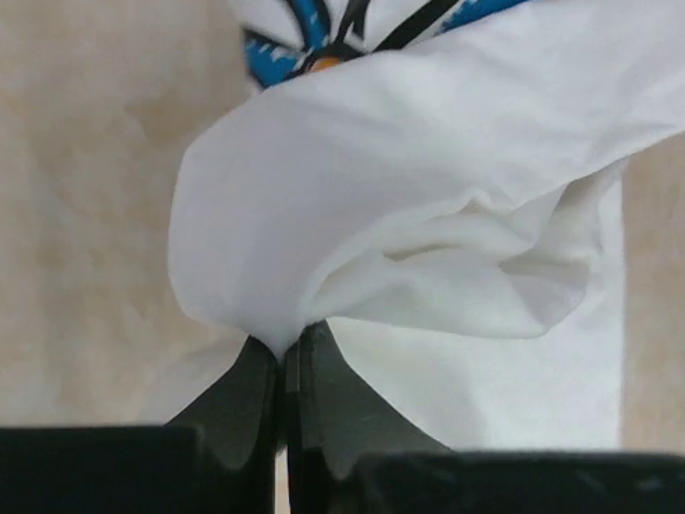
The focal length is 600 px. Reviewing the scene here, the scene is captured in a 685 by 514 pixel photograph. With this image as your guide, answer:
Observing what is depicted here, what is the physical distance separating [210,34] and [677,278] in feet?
1.043

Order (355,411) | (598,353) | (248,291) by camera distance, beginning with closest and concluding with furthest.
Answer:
(355,411) < (248,291) < (598,353)

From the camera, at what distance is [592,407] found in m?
0.374

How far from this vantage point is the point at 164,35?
307 millimetres

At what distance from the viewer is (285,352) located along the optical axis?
0.117 metres

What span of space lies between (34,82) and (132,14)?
6.2 centimetres

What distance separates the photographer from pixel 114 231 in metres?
0.314

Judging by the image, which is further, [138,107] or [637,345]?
[637,345]

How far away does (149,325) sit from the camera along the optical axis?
32.4cm

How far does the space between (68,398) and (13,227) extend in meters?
0.098

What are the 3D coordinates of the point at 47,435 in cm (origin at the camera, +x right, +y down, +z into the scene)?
(-1.6, 1.0, 3.2)

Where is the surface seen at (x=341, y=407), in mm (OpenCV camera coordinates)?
(0, 22, 89)

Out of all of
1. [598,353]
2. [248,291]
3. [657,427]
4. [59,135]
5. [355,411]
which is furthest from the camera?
[657,427]

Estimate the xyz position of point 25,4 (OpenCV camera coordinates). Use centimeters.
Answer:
(-16.2, -12.9, 29.0)

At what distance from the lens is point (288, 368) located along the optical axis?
0.108m

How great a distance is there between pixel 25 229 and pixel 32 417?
10.4 cm

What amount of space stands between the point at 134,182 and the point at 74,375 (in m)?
0.111

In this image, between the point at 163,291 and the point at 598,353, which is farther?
the point at 598,353

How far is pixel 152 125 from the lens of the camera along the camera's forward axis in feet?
1.022

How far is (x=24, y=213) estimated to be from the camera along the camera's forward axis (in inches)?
11.92

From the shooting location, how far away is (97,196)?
0.310m

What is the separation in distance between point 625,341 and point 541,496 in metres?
0.393

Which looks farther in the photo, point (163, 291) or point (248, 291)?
point (163, 291)
